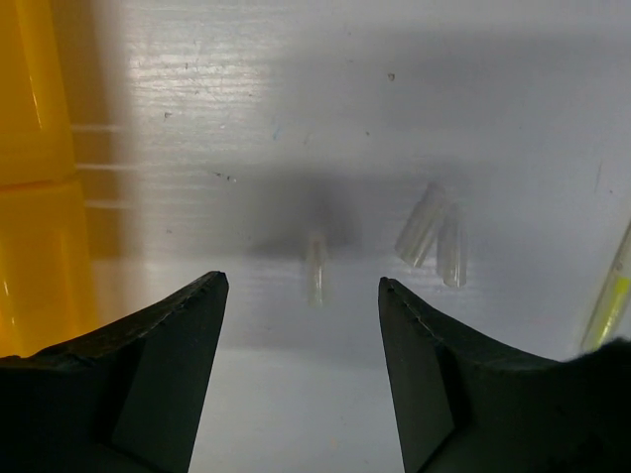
Q: Say the depth of the surface at <198, 28>. No need to be exact. Spell it out.
A: one hundred forty-two millimetres
Q: So how far is the surface at <390, 152> from the surface at <59, 211>? No need to be exact. Spell it out.
A: one hundred twenty-three millimetres
Q: Would you say the surface at <476, 275> or the surface at <59, 211> is farther from the camera?
A: the surface at <476, 275>
Q: In this picture, how far from the camera is the surface at <50, 16>? No need to be exact. Spell it out.
A: one hundred eighteen millimetres
Q: camera to the surface at <226, 94> distance pls
No need to be exact. Spell it out.
A: one hundred fifty-one millimetres
